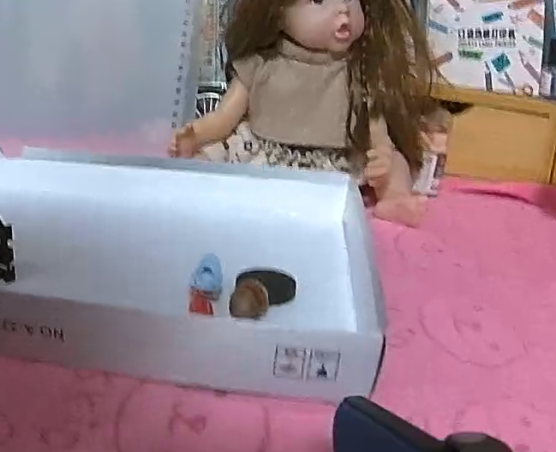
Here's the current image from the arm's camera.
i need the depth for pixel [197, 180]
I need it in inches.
Roughly 18 in from the viewpoint.

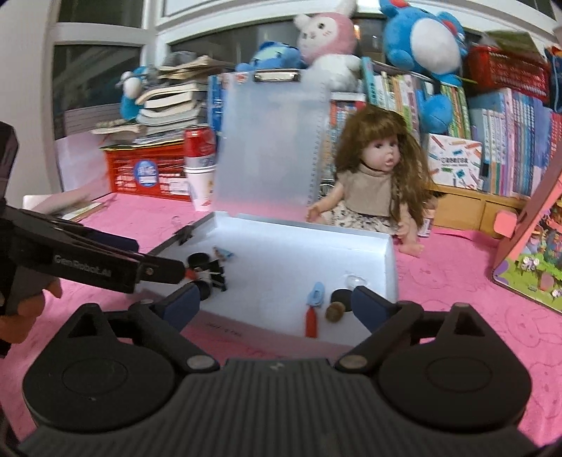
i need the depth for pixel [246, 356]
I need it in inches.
Roughly 8 in from the viewpoint.

